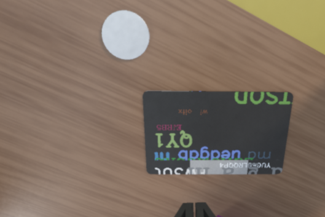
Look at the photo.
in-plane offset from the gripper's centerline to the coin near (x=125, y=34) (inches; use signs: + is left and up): [1.4, 2.9]
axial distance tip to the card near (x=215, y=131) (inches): 1.8
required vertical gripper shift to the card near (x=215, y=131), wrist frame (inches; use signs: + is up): 0.7
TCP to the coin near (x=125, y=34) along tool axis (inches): 1.8
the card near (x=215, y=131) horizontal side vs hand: right
